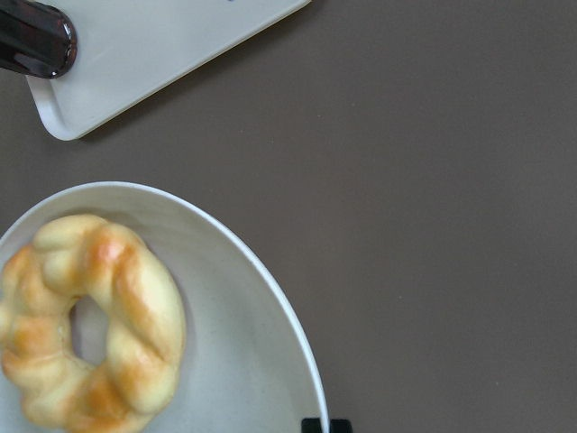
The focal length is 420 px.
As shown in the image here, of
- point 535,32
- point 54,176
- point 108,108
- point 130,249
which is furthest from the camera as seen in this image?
point 54,176

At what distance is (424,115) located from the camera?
0.928 feet

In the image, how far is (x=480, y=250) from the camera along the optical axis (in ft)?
0.92

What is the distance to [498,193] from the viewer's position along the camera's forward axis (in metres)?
0.27

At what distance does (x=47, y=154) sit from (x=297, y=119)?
269 millimetres

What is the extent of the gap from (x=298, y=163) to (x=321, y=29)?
9.8 centimetres

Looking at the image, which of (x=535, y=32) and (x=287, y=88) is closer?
(x=535, y=32)

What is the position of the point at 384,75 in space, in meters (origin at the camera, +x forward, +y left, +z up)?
(0.289, -0.066, 0.097)

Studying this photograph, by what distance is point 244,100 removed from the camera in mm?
330

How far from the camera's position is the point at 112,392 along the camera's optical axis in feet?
0.57

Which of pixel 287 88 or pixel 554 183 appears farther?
pixel 287 88

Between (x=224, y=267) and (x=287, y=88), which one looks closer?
(x=224, y=267)

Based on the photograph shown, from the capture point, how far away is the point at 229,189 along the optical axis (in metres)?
0.35

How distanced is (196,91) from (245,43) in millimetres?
57

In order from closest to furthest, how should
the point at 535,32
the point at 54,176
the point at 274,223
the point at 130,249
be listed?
the point at 130,249
the point at 535,32
the point at 274,223
the point at 54,176

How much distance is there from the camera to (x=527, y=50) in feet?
0.84

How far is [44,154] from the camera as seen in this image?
0.42 m

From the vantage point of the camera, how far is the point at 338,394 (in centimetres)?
33.3

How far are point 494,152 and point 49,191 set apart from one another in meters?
0.41

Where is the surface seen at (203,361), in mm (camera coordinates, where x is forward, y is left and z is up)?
(191, 40, -67)

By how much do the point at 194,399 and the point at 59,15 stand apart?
354 mm

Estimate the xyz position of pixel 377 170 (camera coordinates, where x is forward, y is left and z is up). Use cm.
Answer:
(29.9, -6.3, 3.2)

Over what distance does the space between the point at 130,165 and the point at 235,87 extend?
127 mm
